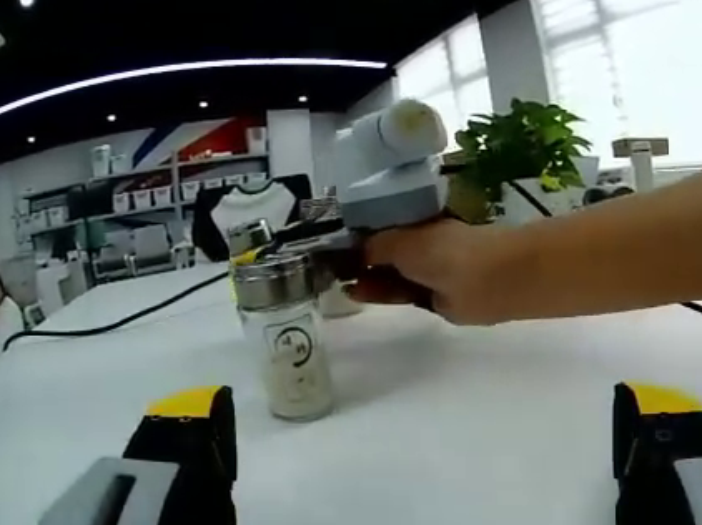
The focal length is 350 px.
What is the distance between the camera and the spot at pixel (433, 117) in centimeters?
18 cm.

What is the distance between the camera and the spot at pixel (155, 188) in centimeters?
426 cm.

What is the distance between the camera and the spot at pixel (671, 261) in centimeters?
11 cm.

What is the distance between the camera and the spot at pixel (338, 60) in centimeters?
339 cm.

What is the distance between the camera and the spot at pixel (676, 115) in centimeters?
129 cm.

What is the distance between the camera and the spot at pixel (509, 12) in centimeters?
218 cm.

